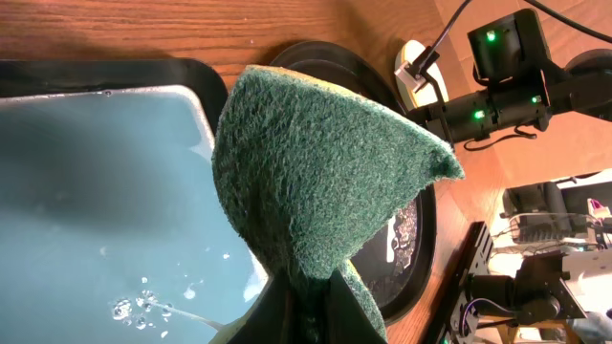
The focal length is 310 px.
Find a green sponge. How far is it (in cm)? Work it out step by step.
Location: (326, 161)
Edge pixels: (245, 72), (376, 230)
Apparent size = sqrt((376 - 245)**2 + (230 - 72)**2) = 205 px
Actual size ~ 5.9 cm
Distance from the camera = focal length * actual size / apparent size = 310 * 5.9 / 205 = 8.9 cm
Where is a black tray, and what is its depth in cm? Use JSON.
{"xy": [319, 58], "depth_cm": 41.6}
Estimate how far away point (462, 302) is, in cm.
48.8
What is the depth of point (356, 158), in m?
0.08
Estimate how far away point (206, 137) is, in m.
0.28
